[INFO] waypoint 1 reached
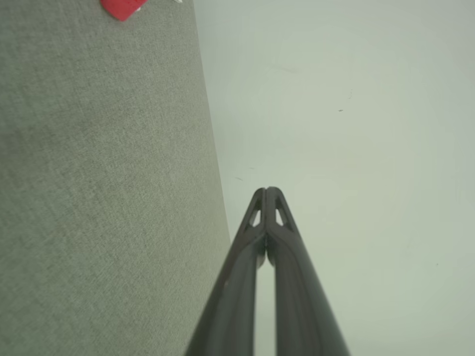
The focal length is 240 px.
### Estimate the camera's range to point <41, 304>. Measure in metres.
Roughly 0.137 meters

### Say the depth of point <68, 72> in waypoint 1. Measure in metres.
Roughly 0.161 meters

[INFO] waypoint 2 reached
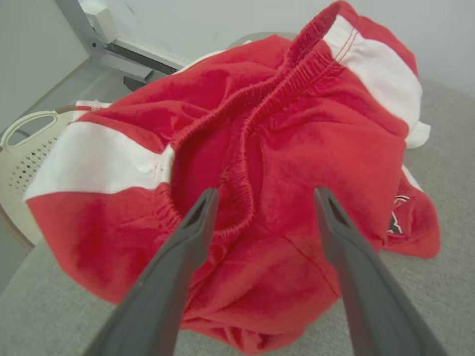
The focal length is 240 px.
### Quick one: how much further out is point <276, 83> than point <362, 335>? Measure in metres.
Roughly 0.105 meters

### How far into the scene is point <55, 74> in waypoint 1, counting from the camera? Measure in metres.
Roughly 0.152 meters

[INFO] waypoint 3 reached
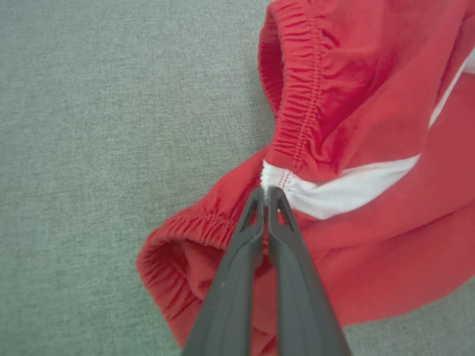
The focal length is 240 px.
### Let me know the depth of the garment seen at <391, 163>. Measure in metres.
Roughly 0.111 meters

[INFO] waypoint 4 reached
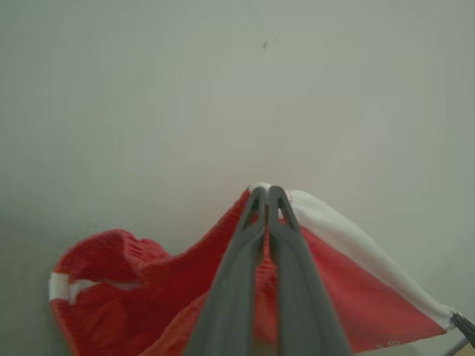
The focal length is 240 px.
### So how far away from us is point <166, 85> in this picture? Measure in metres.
Roughly 0.298 meters

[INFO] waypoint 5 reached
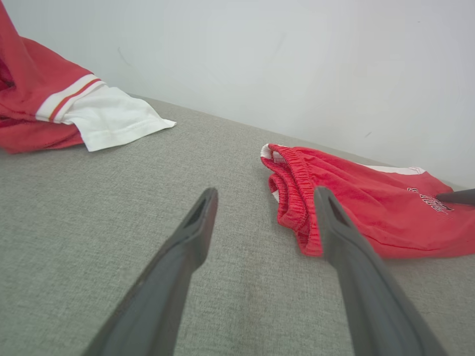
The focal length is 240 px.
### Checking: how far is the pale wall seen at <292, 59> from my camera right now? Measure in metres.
Roughly 0.511 meters

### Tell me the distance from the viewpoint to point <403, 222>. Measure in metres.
Roughly 0.242 meters

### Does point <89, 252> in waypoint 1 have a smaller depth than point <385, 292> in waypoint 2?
No

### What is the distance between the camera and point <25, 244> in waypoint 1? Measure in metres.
Roughly 0.130 meters

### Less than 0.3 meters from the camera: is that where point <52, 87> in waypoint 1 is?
Yes

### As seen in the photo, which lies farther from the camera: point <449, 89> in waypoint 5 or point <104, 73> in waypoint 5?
Point <104, 73> in waypoint 5

